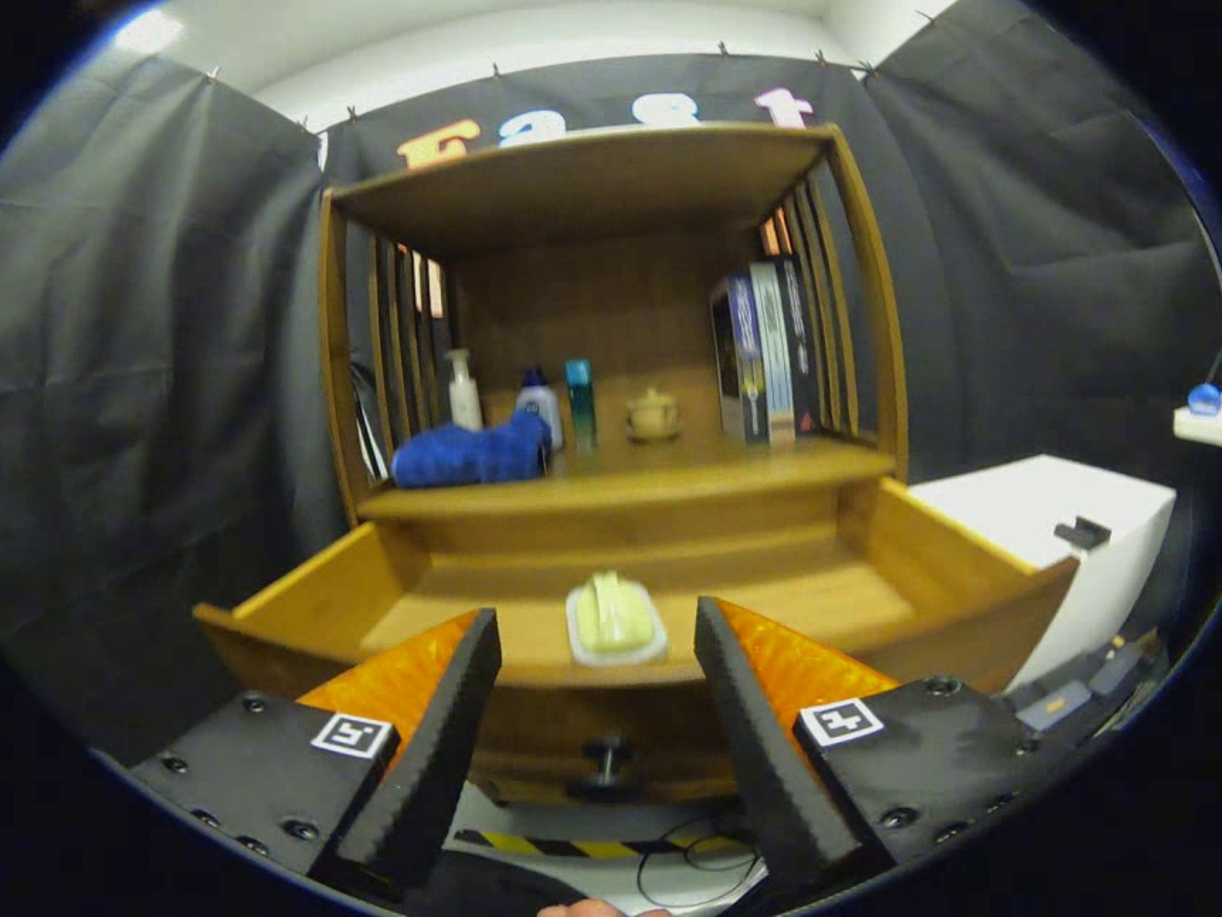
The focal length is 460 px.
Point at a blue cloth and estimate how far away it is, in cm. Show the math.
Position in the image: (451, 454)
Opposite edges: (394, 456), (549, 443)
Size in pixels = sqrt((549 - 394)**2 + (456 - 443)**2) = 156 px
True size ~ 18.7 cm
Depth = focal length * true size / size in pixels = 460 * 18.7 / 156 = 55.1 cm
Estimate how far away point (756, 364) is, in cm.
58.7
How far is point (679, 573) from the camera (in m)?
0.48
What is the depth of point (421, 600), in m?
0.46
